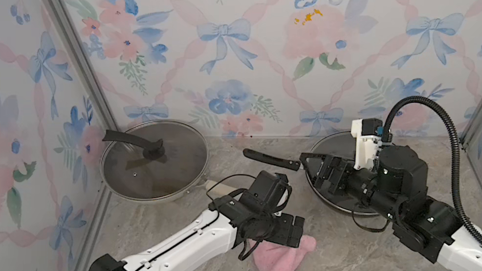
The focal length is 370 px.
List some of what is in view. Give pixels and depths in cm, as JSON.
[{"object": "glass lid on steel pan", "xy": [146, 159], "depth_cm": 103.7}]
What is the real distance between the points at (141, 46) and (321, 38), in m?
0.496
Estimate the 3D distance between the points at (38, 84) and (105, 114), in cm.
30.1
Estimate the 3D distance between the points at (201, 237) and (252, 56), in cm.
66.3
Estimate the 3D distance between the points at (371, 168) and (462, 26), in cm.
57.1
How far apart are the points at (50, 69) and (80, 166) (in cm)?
28.1
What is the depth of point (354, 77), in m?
1.089
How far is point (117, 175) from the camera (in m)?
1.077
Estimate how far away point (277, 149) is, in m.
1.216
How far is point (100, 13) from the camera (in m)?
0.937
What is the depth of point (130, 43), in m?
1.006
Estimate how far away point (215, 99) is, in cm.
115.6
